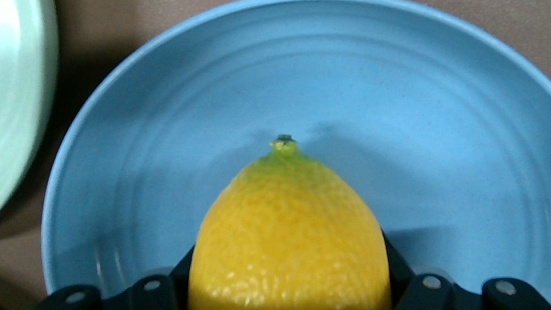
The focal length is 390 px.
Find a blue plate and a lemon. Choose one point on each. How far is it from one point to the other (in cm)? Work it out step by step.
Blue plate: pixel (480, 155), depth ≈ 13.2 cm
Lemon: pixel (287, 251), depth ≈ 9.6 cm
Difference across the image ≈ 6.5 cm
Depth difference = 13.2 - 9.6 = 3.6 cm
Distance = √(difference across the image² + depth difference²) = √(6.5² + 3.6²) = 7.4 cm
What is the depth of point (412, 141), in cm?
13.5
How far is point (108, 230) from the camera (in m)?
0.145
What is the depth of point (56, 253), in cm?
13.9
